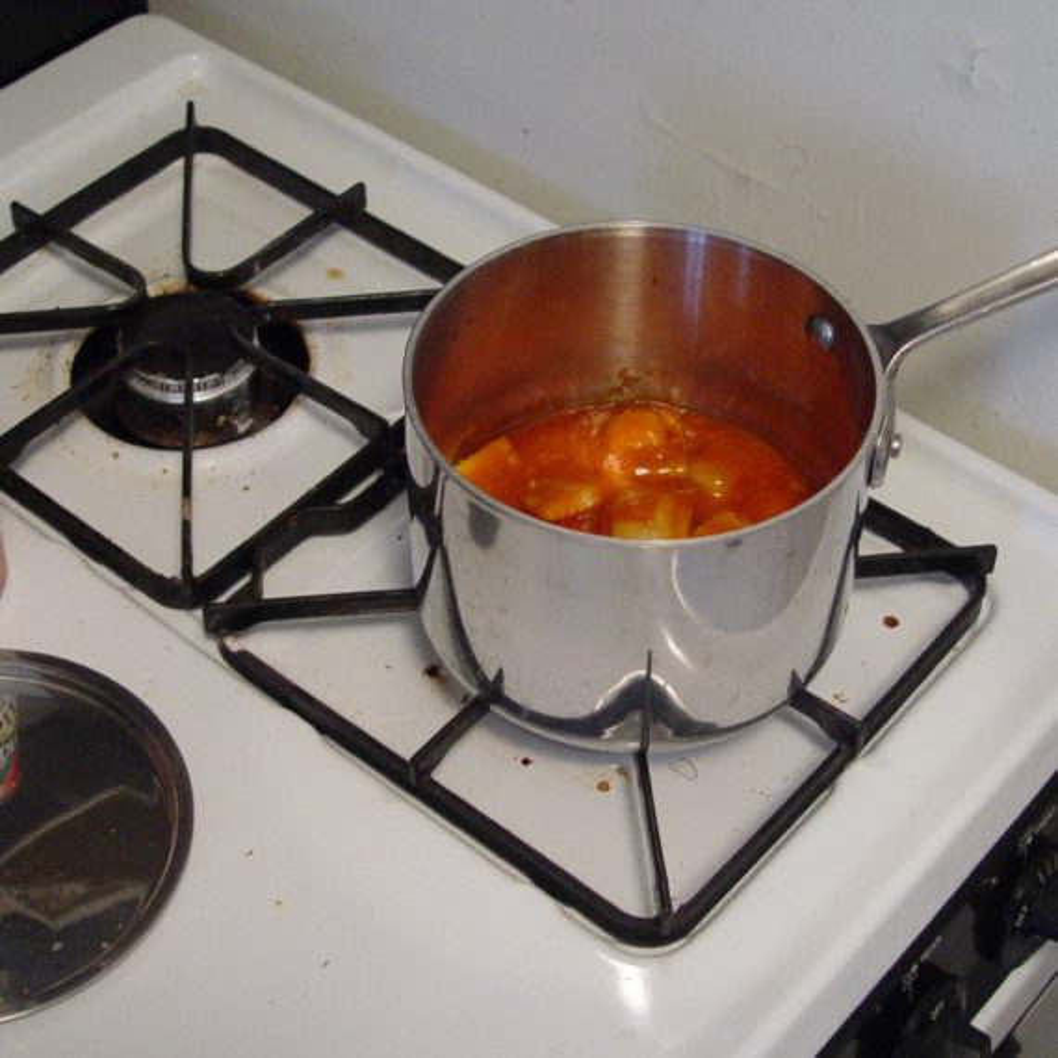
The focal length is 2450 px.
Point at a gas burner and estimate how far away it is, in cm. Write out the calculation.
Pixel: (190, 372)
Edge pixels: (75, 383), (307, 357)
Span in the image = √((307 − 75)² + (383 − 357)²) = 233 px
Real span ≈ 10.0 cm
Depth = focal length × real span ÷ span in the image = 2450 × 10.0 ÷ 233 = 105.2 cm
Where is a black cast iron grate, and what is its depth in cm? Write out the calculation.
Pixel: (461, 726)
Edge pixels: (244, 676), (923, 682)
Span in the image = √((923 − 244)² + (682 − 676)²) = 679 px
Real span ≈ 25.9 cm
Depth = focal length × real span ÷ span in the image = 2450 × 25.9 ÷ 679 = 93.5 cm
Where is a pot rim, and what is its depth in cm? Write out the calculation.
Pixel: (620, 542)
Edge pixels: (405, 368), (884, 405)
Span in the image = √((884 − 405)² + (405 − 368)²) = 480 px
Real span ≈ 17.2 cm
Depth = focal length × real span ÷ span in the image = 2450 × 17.2 ÷ 480 = 87.8 cm
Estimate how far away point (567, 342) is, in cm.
101.9
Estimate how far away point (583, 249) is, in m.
0.981
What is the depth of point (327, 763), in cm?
93.2
